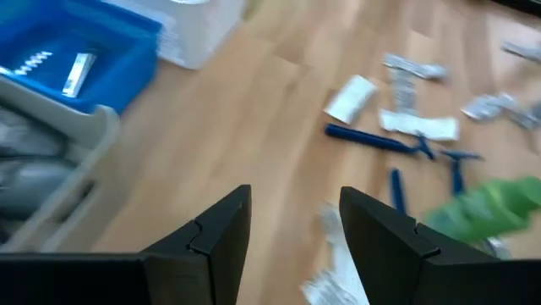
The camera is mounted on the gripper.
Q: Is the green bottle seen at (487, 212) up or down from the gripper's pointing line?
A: Down
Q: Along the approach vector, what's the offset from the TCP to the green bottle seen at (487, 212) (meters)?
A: Approx. 0.072 meters
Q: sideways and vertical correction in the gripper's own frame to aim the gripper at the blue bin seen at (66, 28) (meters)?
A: 0.239 meters left, 0.084 meters up
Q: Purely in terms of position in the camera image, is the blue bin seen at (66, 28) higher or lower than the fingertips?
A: Higher
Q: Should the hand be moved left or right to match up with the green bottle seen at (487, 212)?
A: Right
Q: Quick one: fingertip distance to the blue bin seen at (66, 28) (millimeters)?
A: Approx. 344 millimeters
